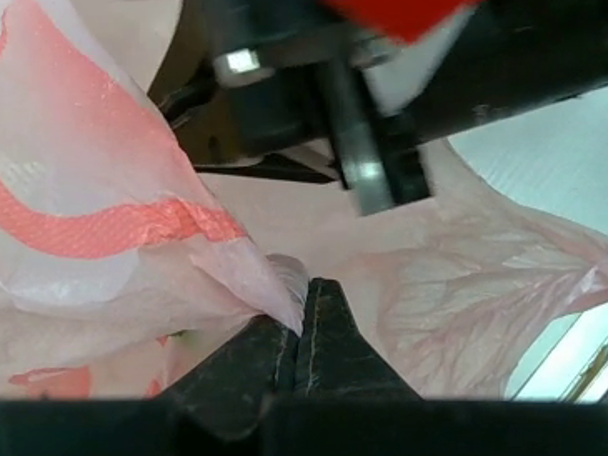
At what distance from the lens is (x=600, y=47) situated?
141 millimetres

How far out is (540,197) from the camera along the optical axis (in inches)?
12.69

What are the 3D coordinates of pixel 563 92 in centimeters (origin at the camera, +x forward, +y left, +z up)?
(14.9, -6.1, 3.2)

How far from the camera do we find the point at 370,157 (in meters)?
0.126

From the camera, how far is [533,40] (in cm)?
13.9

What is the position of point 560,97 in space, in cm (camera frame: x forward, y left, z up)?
(15.1, -6.0, 3.1)

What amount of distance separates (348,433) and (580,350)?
333 millimetres

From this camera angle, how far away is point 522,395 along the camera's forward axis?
1.079 feet

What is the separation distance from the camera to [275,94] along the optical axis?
13.3 centimetres

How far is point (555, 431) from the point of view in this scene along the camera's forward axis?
0.033 m

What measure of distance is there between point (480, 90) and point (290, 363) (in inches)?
3.16

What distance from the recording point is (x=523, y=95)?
14.7 centimetres

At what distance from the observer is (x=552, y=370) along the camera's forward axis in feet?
1.082

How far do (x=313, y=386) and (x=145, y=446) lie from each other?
0.049 metres

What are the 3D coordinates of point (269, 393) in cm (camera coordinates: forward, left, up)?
(8.4, 0.4, -2.1)

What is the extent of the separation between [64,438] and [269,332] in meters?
0.075

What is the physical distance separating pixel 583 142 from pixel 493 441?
0.322 metres

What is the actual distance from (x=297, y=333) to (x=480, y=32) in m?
0.076
